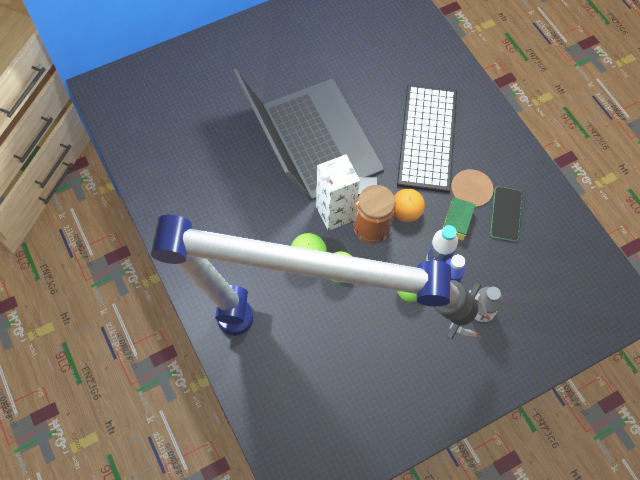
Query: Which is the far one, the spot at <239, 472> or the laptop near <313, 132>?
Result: the spot at <239, 472>
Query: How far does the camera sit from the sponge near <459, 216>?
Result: 1.76 meters
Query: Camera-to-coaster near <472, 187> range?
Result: 1.83 meters
